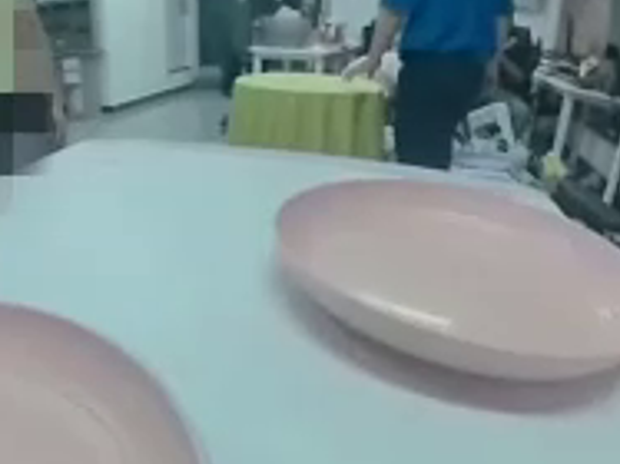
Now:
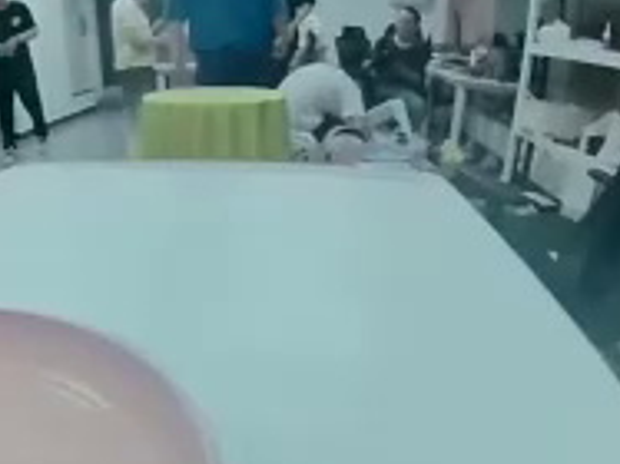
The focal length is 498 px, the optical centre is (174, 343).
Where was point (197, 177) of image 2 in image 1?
[275, 169]
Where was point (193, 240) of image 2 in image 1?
[260, 239]
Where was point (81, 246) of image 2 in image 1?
[138, 235]
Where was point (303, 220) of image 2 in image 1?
[384, 228]
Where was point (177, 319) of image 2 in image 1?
[225, 330]
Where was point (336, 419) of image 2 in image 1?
out of view
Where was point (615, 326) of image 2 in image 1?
out of view
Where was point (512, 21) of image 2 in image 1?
out of view
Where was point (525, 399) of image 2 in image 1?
out of view
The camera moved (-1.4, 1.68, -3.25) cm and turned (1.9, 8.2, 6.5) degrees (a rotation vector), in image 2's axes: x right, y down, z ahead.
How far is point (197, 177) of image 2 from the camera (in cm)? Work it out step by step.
In image 1: (275, 169)
Lens distortion: too large to triangulate
Depth by eye ≈ 60.3 cm
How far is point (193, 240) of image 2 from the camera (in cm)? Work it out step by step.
In image 1: (260, 239)
Lens distortion: small
Without the rotation = (260, 239) rotated by (-1.9, -8.2, -6.5) degrees = (177, 252)
Parallax in x = 177 − 193 = -16 px
Pixels from centre = 177 − 174 = 3 px
Depth = (focal length × move right − pixels from centre × move ahead) ÷ parallax = (498 × (-1.4) − 3 × (-3.25)) ÷ (-16) = (-697.2 − (-9.75)) ÷ (-16) = -687.45 ÷ (-16) = 43.0 cm
